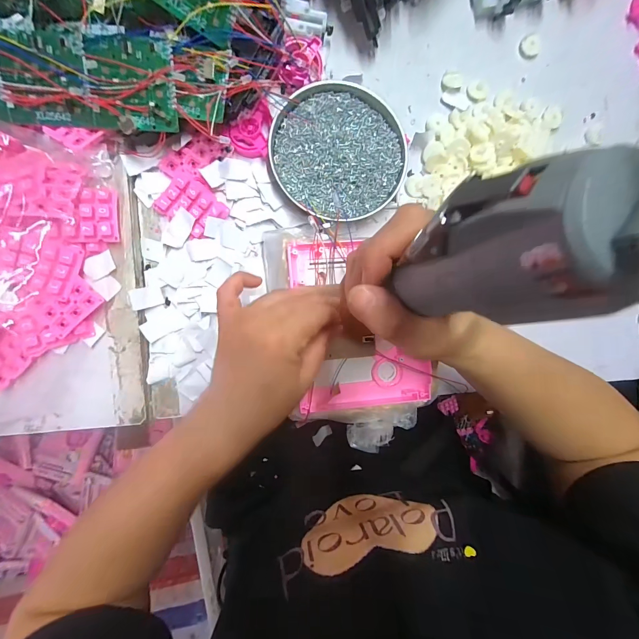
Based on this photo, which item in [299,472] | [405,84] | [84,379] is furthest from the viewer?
[299,472]

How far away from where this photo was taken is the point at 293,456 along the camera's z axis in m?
0.42

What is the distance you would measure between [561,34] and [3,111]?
57.6 centimetres

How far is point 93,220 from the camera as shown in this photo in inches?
11.22

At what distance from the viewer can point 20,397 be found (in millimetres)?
301

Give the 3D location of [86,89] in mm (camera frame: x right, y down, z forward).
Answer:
(-199, -196, 265)

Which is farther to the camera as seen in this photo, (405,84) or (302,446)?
(302,446)

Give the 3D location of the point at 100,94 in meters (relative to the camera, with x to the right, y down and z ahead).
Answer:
(-0.187, -0.193, 0.267)

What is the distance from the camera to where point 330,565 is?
0.692 ft

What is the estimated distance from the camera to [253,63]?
0.928 ft

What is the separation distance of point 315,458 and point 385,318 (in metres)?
0.33

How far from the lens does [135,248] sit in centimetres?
30.7

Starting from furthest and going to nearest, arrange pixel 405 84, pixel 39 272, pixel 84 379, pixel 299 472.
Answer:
pixel 299 472
pixel 405 84
pixel 84 379
pixel 39 272

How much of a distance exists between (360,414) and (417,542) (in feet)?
0.40

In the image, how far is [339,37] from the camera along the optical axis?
1.079 ft

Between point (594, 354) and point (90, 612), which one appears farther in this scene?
point (594, 354)

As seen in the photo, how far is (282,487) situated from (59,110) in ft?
1.50

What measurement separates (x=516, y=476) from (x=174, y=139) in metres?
1.06

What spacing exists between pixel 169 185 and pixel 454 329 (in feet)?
0.97

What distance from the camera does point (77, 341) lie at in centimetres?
30.2

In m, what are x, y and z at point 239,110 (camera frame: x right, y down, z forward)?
(-0.075, -0.197, 0.293)

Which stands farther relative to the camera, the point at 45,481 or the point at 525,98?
the point at 45,481

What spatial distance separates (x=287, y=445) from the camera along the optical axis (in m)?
0.42
